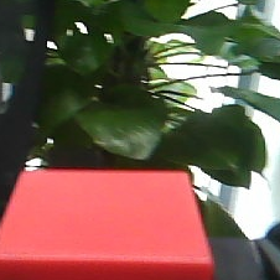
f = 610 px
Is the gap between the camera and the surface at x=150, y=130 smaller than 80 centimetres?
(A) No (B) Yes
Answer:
(A)
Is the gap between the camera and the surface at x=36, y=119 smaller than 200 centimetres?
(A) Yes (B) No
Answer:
(A)
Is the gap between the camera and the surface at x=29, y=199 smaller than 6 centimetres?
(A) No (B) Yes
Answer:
(A)
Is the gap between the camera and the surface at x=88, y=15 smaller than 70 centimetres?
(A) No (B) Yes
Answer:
(A)
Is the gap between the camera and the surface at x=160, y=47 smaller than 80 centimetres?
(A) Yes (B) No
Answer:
(B)
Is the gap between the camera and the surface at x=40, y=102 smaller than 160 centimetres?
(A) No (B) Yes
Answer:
(B)
